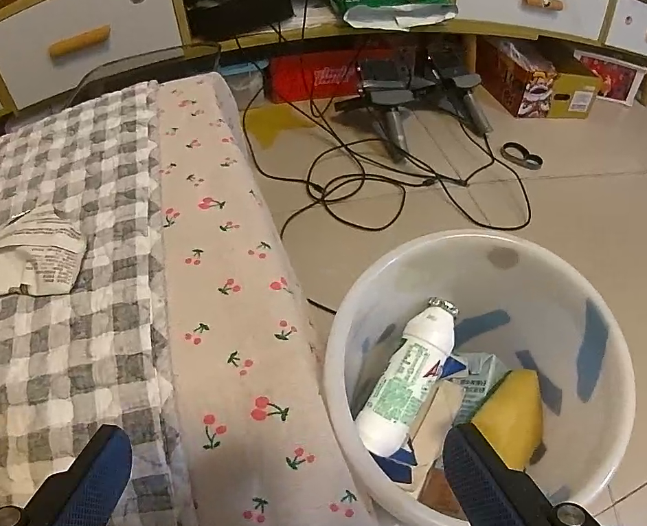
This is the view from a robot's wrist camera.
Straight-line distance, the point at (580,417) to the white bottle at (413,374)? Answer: 12.5 centimeters
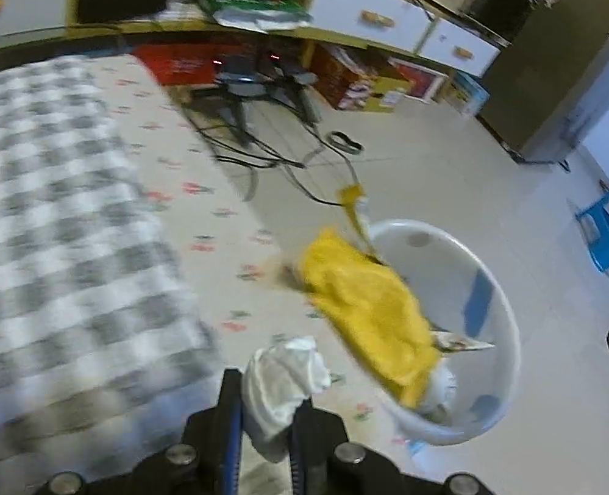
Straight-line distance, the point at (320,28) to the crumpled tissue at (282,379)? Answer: 97.0 centimeters
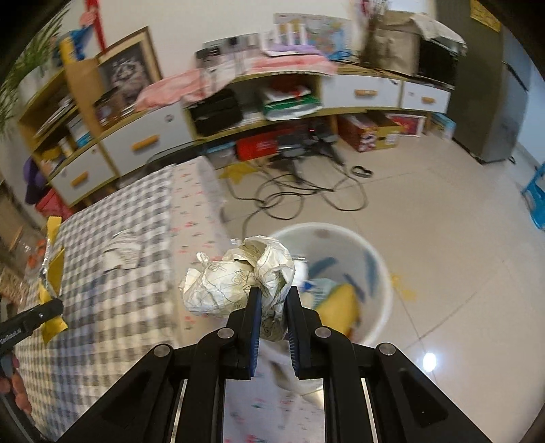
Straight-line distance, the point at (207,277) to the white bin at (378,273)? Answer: 20.0 centimeters
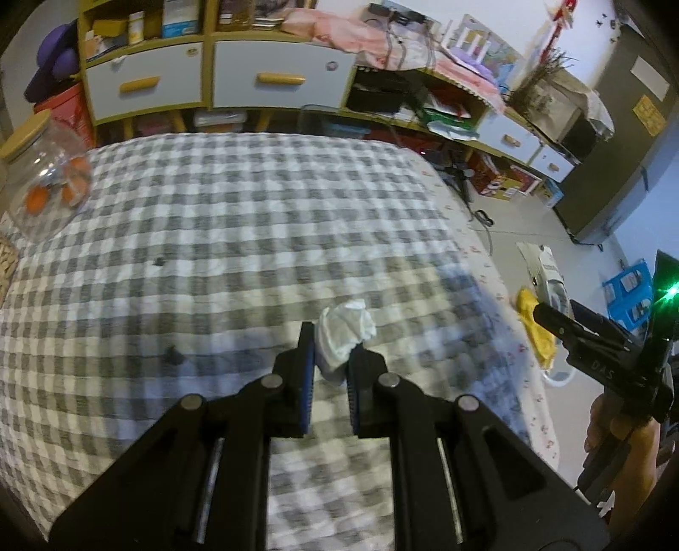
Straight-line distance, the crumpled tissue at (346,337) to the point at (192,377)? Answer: 13.4 centimeters
